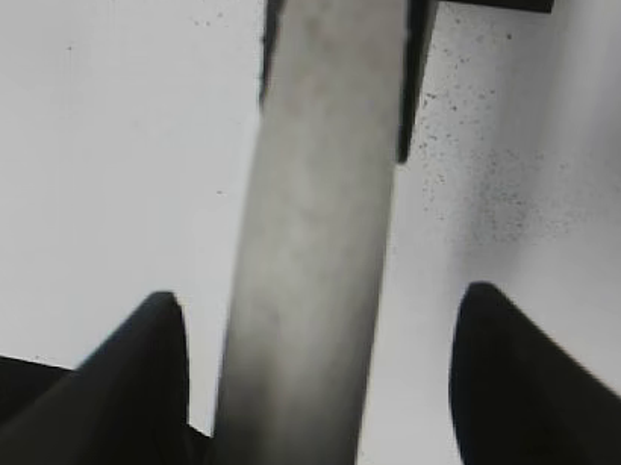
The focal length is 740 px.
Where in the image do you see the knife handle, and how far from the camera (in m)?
(318, 162), 0.076 m

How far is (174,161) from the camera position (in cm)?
24.3

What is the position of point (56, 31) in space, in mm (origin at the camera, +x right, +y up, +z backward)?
(-78, 62, -229)

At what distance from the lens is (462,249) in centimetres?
23.8

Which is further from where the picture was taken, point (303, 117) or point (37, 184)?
point (37, 184)

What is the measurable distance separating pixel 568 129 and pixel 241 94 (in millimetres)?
98

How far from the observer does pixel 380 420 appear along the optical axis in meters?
0.28

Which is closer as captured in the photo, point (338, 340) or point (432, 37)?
point (338, 340)

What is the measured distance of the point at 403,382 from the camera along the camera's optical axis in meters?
0.27

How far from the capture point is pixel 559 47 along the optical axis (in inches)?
7.91

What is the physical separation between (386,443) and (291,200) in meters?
0.22

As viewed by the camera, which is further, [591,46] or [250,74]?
[250,74]

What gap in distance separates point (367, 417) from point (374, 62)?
0.737 feet

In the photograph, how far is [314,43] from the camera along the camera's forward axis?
7.3cm

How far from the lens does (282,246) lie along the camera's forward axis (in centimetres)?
8.1

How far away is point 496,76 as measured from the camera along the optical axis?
0.684 ft

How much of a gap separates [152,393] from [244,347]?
2.0 centimetres

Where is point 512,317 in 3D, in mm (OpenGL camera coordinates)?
(28, -12, -105)
